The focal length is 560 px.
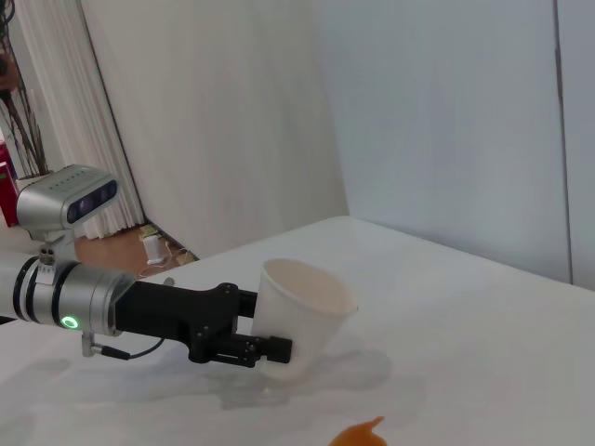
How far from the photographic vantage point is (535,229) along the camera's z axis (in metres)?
0.57

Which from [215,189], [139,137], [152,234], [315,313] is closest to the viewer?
[315,313]

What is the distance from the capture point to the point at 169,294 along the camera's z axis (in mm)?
439

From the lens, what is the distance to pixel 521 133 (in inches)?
21.59

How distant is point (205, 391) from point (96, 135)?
3.12 m

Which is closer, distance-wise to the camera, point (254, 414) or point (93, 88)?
point (254, 414)

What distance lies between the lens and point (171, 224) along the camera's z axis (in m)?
2.67

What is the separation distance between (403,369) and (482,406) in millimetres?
76

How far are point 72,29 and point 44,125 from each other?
0.65m

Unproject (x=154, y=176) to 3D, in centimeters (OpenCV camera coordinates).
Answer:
(-70.4, -23.0, 266.6)

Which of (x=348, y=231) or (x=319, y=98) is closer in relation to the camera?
(x=348, y=231)

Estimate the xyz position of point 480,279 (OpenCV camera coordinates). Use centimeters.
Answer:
(18.3, 5.7, 58.6)

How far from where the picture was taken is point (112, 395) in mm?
505

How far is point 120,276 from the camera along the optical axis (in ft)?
1.43

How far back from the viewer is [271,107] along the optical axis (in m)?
1.32

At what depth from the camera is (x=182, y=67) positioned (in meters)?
1.83

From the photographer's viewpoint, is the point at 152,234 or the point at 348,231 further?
the point at 152,234

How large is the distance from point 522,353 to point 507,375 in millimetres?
32

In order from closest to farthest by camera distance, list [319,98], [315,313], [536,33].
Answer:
1. [315,313]
2. [536,33]
3. [319,98]

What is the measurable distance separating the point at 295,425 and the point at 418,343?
5.43 inches

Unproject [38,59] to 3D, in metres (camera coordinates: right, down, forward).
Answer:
(-1.441, -0.901, 3.089)

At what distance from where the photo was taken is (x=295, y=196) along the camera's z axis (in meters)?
1.35

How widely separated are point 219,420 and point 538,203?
359mm
